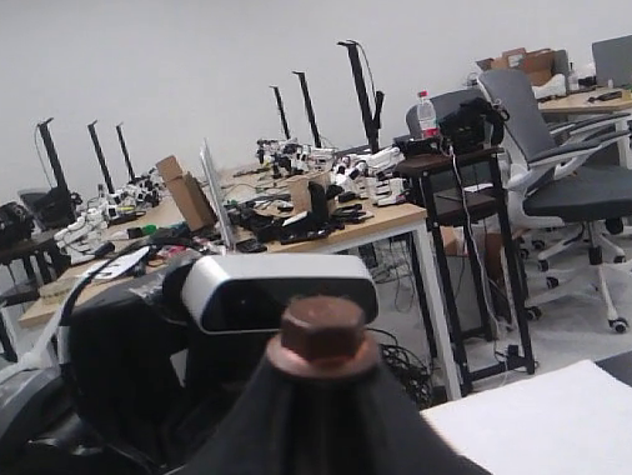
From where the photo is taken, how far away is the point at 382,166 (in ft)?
6.815

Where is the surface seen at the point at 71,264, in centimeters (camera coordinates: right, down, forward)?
(-96.3, 10.6, 243.6)

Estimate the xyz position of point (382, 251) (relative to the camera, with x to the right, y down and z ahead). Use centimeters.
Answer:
(39.0, 8.4, 356.5)

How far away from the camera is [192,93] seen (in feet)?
13.373

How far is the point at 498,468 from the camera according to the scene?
62.2 centimetres

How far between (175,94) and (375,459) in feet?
13.790

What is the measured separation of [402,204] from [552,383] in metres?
1.273

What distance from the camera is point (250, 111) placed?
413.9cm

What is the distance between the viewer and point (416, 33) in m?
4.156

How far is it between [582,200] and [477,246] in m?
0.437

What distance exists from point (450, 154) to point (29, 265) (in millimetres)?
1867

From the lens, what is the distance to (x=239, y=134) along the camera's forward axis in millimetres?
4156

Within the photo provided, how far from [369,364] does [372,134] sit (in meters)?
2.106

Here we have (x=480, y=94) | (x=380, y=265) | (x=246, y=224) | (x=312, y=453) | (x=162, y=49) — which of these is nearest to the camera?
(x=312, y=453)

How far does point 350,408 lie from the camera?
3.86 inches

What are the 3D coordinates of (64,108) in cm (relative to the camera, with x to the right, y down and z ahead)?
(-163.0, -83.8, 399.4)

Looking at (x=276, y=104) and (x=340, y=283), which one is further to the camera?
(x=276, y=104)

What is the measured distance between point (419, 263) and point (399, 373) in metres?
0.435

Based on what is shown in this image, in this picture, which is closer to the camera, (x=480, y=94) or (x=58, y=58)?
(x=480, y=94)

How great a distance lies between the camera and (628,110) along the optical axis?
3061 millimetres

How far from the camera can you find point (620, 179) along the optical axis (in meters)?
2.559

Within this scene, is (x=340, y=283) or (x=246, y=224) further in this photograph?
(x=246, y=224)

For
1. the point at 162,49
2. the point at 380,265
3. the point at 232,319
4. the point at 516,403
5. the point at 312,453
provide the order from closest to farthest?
the point at 312,453 < the point at 232,319 < the point at 516,403 < the point at 380,265 < the point at 162,49
